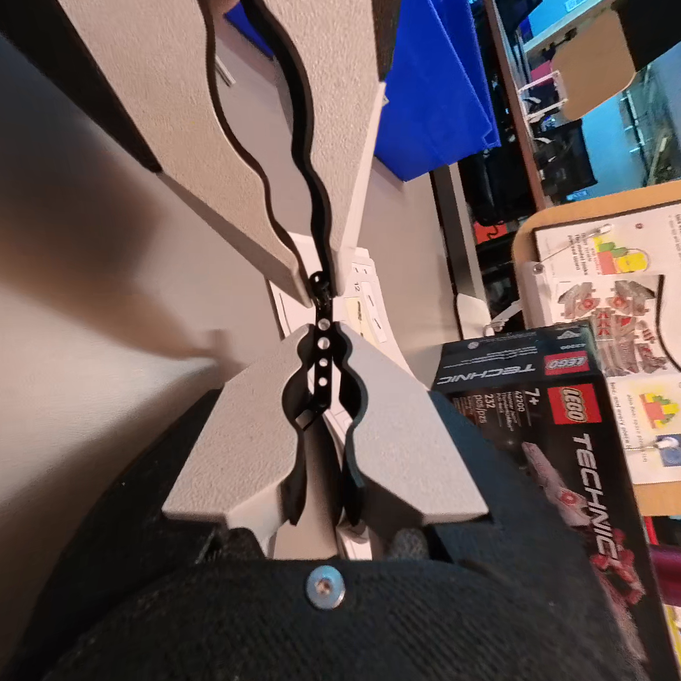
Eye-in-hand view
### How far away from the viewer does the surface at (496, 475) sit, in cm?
7.2 centimeters, roughly.

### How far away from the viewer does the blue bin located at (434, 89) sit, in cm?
28.6 centimeters, roughly.

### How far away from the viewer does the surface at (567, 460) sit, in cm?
26.6 centimeters, roughly.

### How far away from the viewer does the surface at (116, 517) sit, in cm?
5.9 centimeters, roughly.

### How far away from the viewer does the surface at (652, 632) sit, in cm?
22.9 centimeters, roughly.

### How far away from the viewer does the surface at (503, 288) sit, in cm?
175.8 centimeters, roughly.

